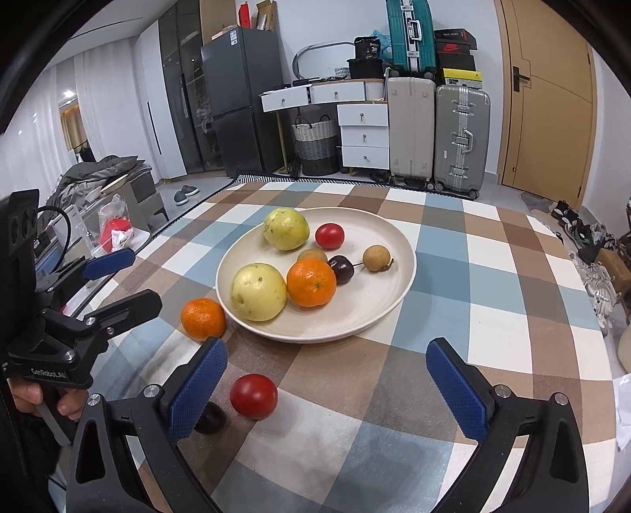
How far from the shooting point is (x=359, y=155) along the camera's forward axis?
1.546 m

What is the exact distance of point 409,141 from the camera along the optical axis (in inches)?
52.18

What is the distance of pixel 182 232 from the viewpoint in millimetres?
367

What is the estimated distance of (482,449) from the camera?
0.039 meters

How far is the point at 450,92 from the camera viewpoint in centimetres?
97.2

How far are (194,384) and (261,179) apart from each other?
2072mm

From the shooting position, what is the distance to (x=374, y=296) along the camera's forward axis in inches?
8.50

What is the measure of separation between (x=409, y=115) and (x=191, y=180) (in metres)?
2.488

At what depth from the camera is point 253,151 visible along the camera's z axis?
1.834 metres

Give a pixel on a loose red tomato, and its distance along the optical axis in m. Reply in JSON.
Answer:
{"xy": [253, 395], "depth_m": 0.131}

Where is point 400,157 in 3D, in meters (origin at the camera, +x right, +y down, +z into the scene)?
(0.485, -0.770, 1.429)

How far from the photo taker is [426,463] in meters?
0.106

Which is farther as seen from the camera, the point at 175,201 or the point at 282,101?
the point at 175,201

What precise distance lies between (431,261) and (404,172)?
1.469m

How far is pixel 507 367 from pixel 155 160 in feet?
12.911

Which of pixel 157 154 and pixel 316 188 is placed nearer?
pixel 316 188

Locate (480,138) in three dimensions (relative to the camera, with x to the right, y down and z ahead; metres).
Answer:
(0.918, -0.807, 1.069)

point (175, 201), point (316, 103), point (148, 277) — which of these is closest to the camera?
point (148, 277)
